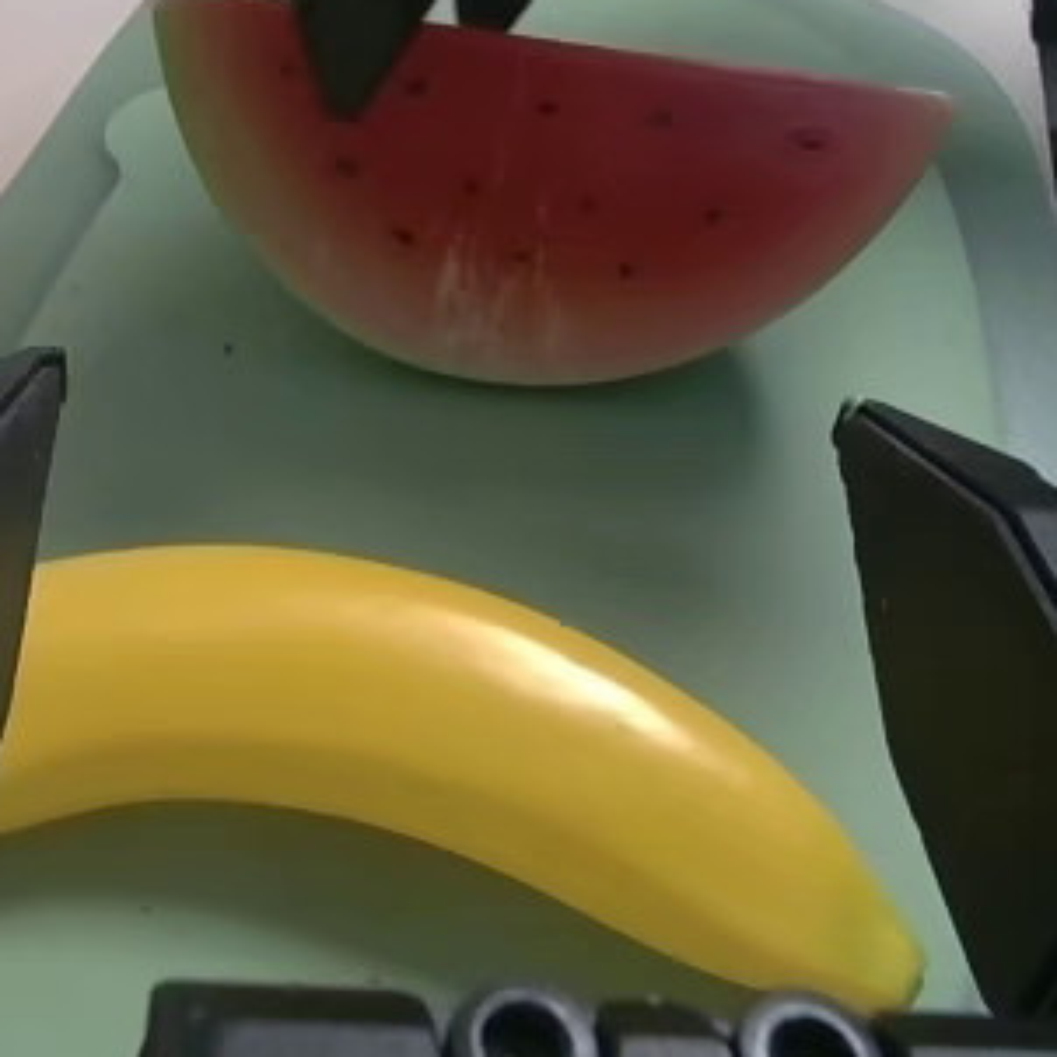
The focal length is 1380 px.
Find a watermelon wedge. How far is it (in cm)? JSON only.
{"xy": [540, 215], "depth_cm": 22.6}
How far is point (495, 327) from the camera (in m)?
0.236
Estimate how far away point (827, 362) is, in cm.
25.5
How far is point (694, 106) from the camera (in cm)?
21.5
